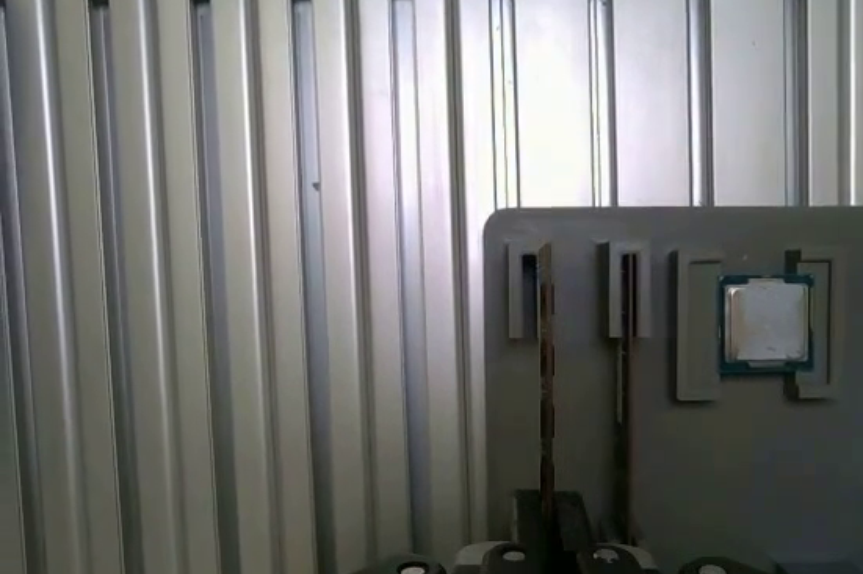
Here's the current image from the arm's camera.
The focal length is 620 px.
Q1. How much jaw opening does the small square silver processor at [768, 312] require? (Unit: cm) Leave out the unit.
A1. 3

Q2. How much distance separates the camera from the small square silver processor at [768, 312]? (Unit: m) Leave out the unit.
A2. 0.23

